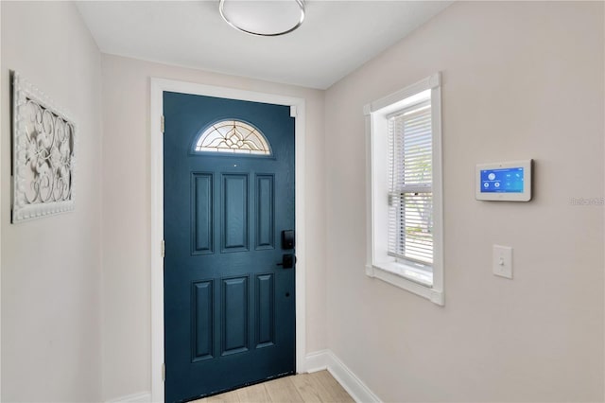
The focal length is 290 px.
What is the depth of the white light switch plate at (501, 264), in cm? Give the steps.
Edges: (502, 245), (502, 277)
Physical size ~ 13.0 cm
Size in pixels = 277 - 245 = 32 px
Depth = focal length * physical size / size in pixels = 290 * 13.0 / 32 = 117.8 cm
